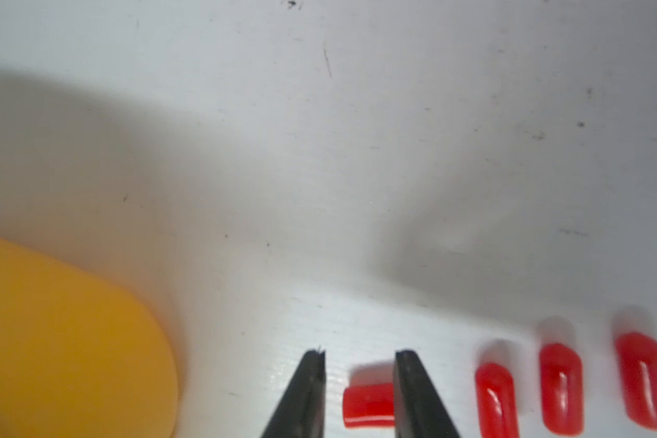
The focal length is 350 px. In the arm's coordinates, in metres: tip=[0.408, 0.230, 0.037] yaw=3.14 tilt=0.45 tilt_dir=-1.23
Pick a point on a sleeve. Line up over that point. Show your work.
Sleeve: at (370, 403)
Going straight down, the gripper lands at: (366, 323)
Offset right in the picture ≈ 0.002 m
Offset up in the picture ≈ -0.025 m
Picture right, in the arm's axes = (cos(yaw), sin(yaw)) = (cos(3.14), sin(3.14)) = (-1.000, 0.002)
Picture up, in the arm's axes = (-sin(yaw), cos(yaw)) = (-0.002, -1.000)
Move = offset right × picture right + offset up × picture up = 0.002 × (-1.000, 0.002) + (-0.025) × (-0.002, -1.000) = (-0.002, 0.025) m
Target = tip + move = (0.408, 0.230) + (-0.002, 0.025) = (0.406, 0.255) m
Length of the move = √((-0.002)² + 0.025²) = 0.025 m
Lined up already (within 0.02 m)? 0.025 ≥ 0.02, so no
